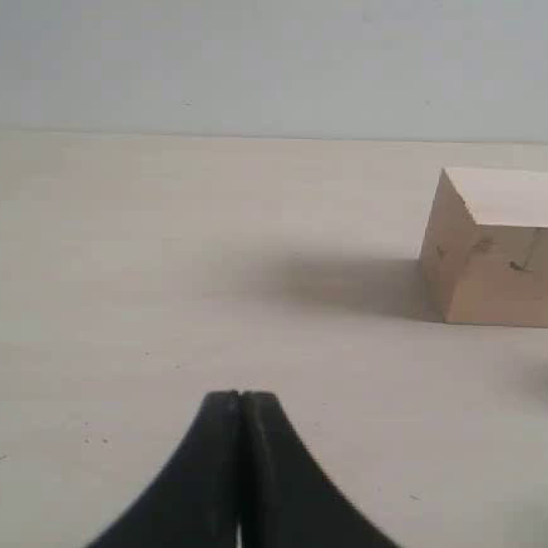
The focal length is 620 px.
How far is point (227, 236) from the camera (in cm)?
50.3
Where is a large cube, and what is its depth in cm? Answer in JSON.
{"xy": [508, 248], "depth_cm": 38.6}
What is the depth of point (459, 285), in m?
0.404
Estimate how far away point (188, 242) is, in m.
0.494
